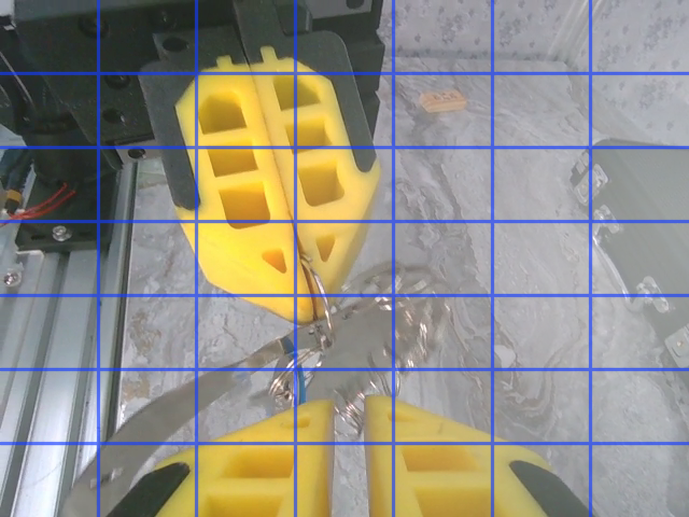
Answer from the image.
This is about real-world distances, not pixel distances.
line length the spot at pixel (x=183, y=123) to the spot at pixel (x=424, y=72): 63.8 cm.
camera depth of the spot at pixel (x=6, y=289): 32.1 cm.
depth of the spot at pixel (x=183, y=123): 9.7 cm.
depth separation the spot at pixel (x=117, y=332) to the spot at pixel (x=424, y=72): 34.4 cm.
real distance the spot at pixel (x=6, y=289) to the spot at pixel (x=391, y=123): 44.0 cm.
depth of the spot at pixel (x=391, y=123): 54.7 cm.
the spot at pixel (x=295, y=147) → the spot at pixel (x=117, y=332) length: 27.3 cm.
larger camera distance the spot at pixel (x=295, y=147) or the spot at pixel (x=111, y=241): The spot at pixel (x=111, y=241).
